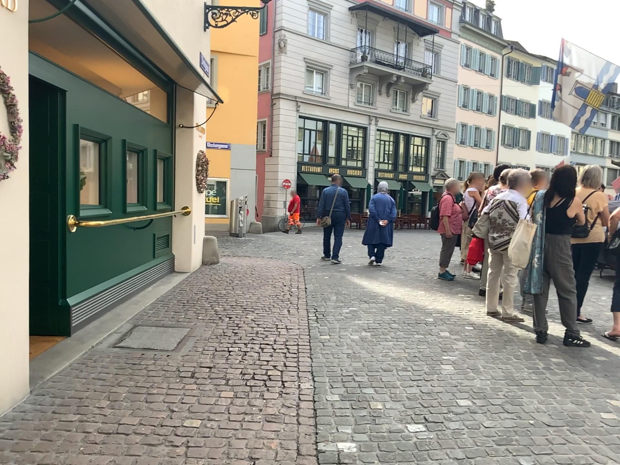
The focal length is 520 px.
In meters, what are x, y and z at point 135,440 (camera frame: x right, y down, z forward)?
(-0.88, 1.08, 2.67)

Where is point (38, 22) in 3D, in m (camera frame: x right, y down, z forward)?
(-1.53, -1.21, 2.96)

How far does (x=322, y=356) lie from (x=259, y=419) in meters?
1.29

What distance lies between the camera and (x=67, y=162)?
4.27m

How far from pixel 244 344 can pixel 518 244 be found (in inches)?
106

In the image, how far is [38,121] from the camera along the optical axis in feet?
13.2

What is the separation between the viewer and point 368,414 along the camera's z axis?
3.12 m

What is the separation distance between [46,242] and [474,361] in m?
3.58

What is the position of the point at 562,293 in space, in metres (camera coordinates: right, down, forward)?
(2.29, 0.54, 4.61)

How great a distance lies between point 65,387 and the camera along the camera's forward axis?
3.32m

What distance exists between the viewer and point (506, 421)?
117 inches

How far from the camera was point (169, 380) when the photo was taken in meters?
3.55

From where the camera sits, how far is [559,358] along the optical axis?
414 cm

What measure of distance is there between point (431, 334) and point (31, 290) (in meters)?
3.48

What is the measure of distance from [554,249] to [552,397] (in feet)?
5.36

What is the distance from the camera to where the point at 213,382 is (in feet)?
11.7

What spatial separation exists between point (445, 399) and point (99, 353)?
2601 mm

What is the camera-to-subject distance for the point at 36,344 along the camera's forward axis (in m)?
4.09
